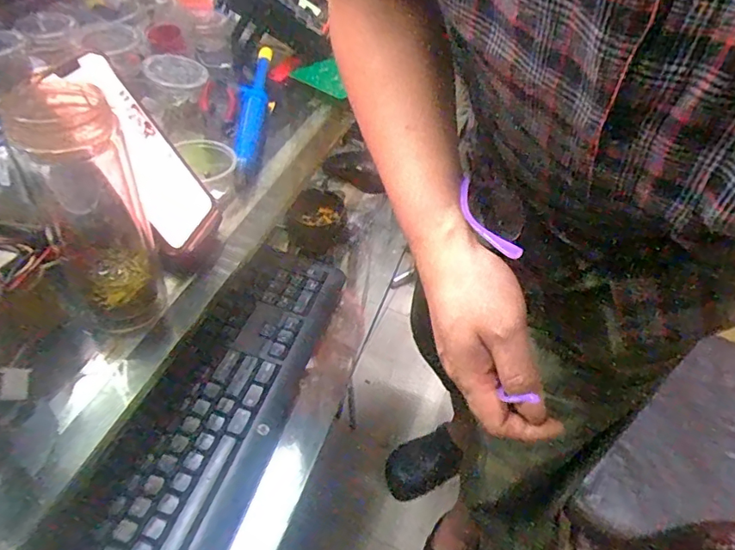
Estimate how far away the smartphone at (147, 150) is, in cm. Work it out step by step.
Edges: (75, 58), (200, 238)
Physical size parallel to the image plane: about 17.8 cm
Apparent size = sqrt((200 - 75)^2 + (238 - 58)^2) = 219 px
Focal length: about 510 px
Distance from the camera = focal length * physical size / apparent size = 510 * 17.8 / 219 = 41.5 cm
